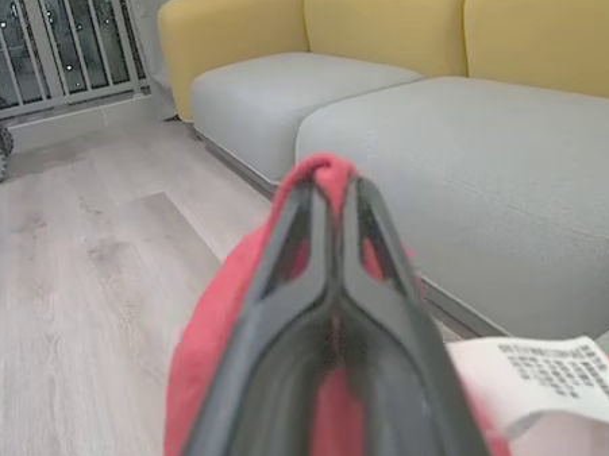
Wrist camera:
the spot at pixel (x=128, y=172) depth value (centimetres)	284
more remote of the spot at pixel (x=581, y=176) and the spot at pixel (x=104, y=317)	spot at pixel (x=104, y=317)
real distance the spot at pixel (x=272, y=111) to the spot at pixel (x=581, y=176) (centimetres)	116
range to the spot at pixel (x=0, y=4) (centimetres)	357
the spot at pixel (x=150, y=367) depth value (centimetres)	146
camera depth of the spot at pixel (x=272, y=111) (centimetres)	200
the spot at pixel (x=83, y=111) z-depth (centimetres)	369
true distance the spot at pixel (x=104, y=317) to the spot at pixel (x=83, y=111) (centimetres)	230
